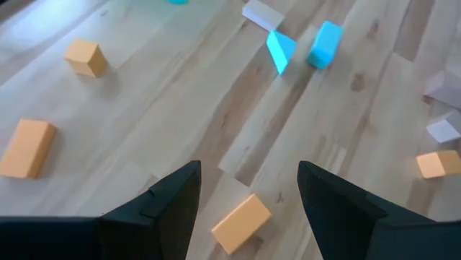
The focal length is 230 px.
1. Identify whether the tan block near column 83, row 56 is left or right of the gripper in the image.
left
2. Distance the end effector must still advance to draw level with the teal block near column 281, row 44, in centimetres? No need to be exact. Just the number.
24
3. Looking at this frame, how far are the fingertips from the orange block near column 24, row 156, in centimetres? No need to be exact. Just the number.
26
4. I'm aiming for the teal block near column 281, row 44: left or right from here?
right
5. To aim straight at the teal block near column 281, row 44, how far up or down in the end effector's frame should the gripper travel, in centimetres? No need to be exact. Just the number. Count down as positive.
-6
6. How far must the jaws travel forward to reach the level of the tan block near column 83, row 56, in centimetres? No need to be exact. Just the number.
19
